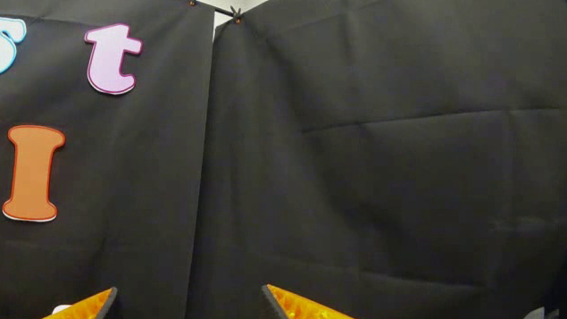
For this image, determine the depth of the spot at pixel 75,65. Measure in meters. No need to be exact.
0.65 meters or so.
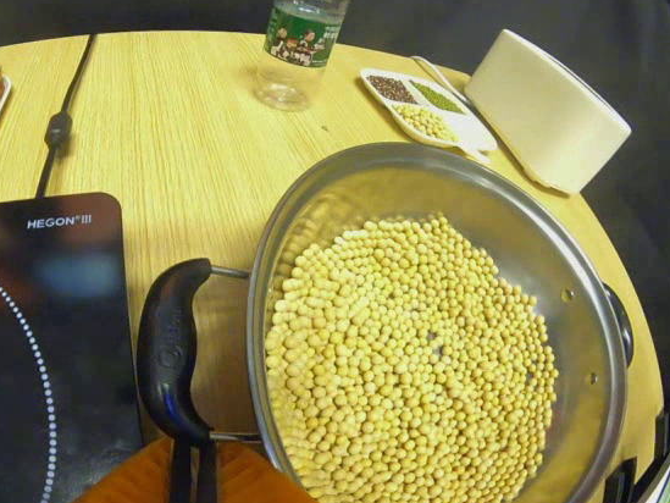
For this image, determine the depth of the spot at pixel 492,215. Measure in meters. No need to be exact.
0.28 meters or so.
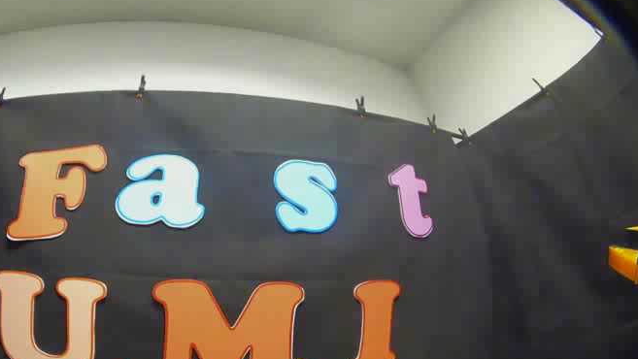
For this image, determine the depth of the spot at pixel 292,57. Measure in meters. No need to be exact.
1.66 meters or so.
